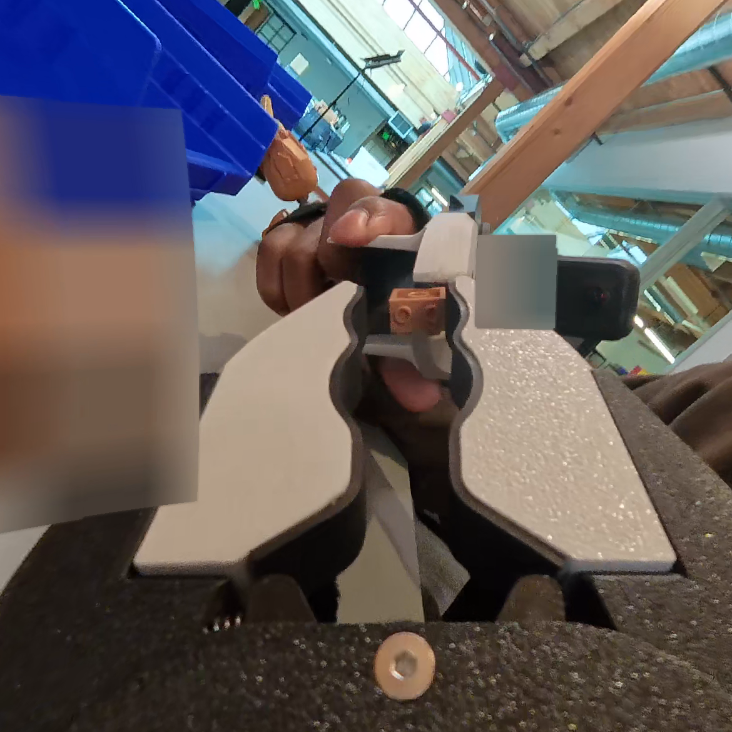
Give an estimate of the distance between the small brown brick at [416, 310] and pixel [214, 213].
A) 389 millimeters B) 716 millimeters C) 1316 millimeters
A
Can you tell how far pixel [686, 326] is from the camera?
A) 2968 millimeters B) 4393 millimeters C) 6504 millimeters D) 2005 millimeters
B
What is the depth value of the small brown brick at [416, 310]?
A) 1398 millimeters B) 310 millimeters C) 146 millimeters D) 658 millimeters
C
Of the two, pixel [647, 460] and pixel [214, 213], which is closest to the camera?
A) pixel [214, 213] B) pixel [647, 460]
B
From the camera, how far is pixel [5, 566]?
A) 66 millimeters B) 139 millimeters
B
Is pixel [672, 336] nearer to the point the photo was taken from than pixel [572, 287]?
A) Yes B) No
B
